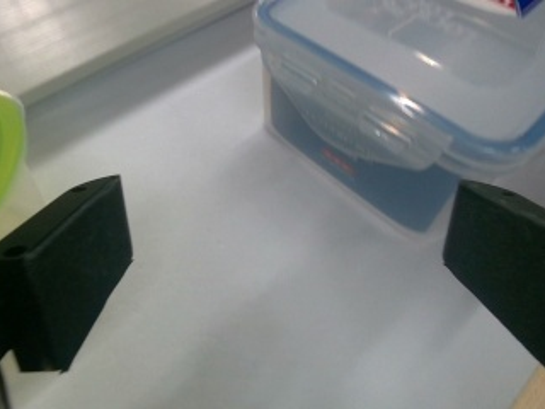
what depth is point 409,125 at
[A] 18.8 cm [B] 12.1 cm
B
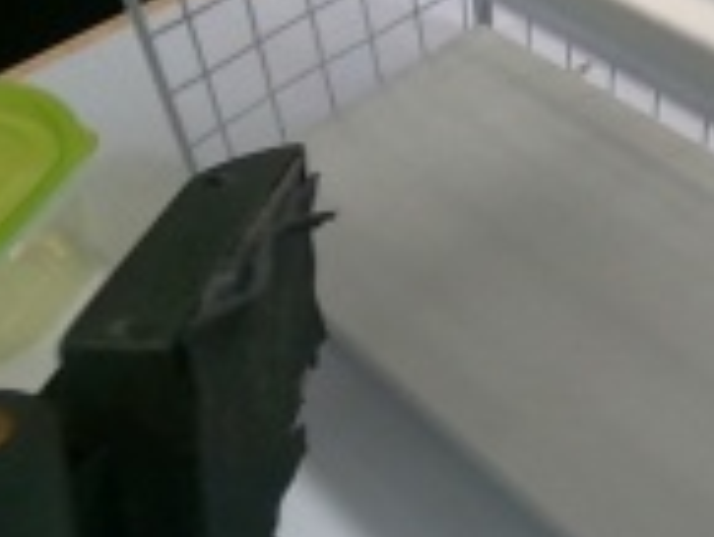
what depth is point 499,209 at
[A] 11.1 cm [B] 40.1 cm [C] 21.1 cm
B
